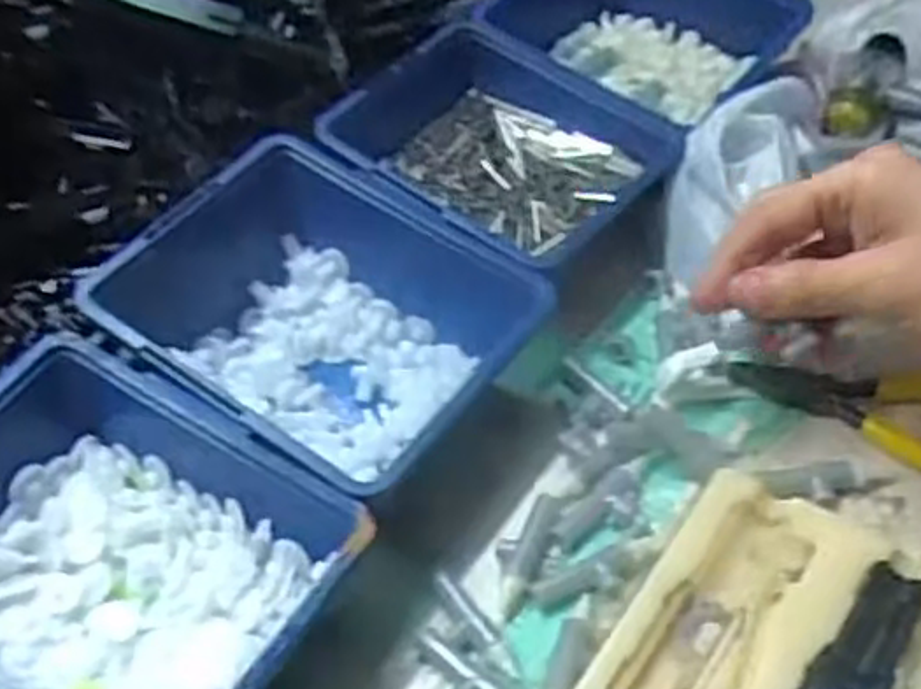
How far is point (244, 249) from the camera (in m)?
0.403
